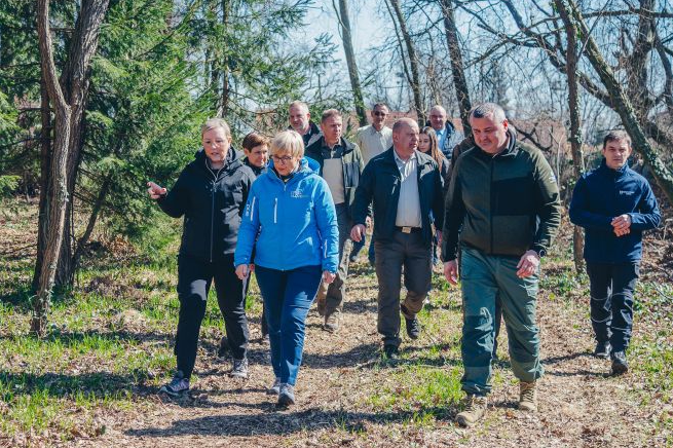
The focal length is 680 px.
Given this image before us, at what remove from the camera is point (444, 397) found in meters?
5.66

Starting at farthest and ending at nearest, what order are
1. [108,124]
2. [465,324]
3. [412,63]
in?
[412,63] → [108,124] → [465,324]

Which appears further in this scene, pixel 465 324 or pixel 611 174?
pixel 611 174

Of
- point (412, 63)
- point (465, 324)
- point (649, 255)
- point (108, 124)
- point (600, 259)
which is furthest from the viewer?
point (412, 63)

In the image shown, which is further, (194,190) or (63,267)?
(63,267)

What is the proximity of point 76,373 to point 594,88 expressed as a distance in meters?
10.9

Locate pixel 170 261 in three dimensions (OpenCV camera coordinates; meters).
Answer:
(-2.56, 0.58, 10.37)

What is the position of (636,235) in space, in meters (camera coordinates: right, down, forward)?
(2.91, 0.11, 6.60)

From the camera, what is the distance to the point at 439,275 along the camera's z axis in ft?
36.3

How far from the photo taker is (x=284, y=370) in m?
5.53

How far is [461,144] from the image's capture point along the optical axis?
7236mm

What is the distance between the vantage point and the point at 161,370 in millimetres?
6370

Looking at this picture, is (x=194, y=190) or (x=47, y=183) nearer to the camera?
(x=194, y=190)

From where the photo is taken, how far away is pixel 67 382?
19.2 feet

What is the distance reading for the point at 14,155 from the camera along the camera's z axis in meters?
8.63

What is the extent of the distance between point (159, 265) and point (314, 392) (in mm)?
5155

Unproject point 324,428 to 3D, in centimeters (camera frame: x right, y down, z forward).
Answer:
(-9, 155, 510)

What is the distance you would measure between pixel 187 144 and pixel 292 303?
13.6 ft

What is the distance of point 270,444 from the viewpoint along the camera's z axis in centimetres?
490

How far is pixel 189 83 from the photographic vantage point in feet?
31.4

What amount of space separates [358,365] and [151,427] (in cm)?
234

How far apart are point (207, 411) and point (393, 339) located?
7.15 ft

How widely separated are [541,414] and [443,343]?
2.07 m
